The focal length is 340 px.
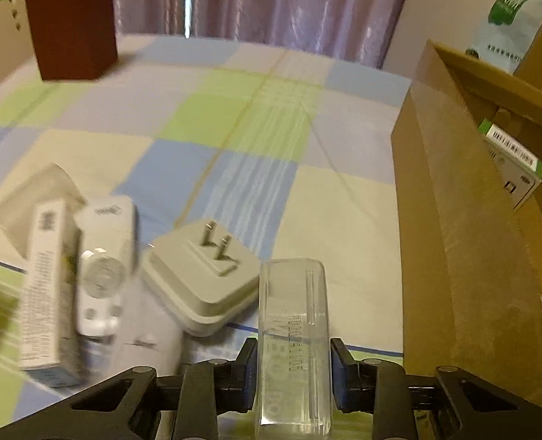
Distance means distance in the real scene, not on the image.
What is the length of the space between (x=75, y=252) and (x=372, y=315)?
0.712ft

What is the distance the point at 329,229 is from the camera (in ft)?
0.90

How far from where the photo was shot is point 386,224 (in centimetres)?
28.5

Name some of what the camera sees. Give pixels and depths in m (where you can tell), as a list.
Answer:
- green-edged carton (513, 161): 0.181 m
- clear plastic case (295, 341)
- cardboard box (456, 240): 0.168 m

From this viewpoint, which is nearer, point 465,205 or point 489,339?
point 489,339

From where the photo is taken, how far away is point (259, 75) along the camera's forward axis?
1.428 ft

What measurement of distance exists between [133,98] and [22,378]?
1.062 ft

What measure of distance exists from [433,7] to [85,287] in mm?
987

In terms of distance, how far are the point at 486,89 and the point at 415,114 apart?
0.10 meters

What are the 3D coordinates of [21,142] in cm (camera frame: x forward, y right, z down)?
(31.4, -28.6, -9.9)

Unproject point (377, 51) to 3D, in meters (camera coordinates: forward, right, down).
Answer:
(1.217, 0.405, -0.684)

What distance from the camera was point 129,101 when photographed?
0.37 m

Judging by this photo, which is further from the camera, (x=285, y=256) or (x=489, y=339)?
(x=285, y=256)

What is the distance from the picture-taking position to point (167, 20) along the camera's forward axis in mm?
1252

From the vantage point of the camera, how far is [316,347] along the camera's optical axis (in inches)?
4.63

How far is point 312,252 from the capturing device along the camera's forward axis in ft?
0.84

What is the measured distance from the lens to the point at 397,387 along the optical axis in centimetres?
7.3
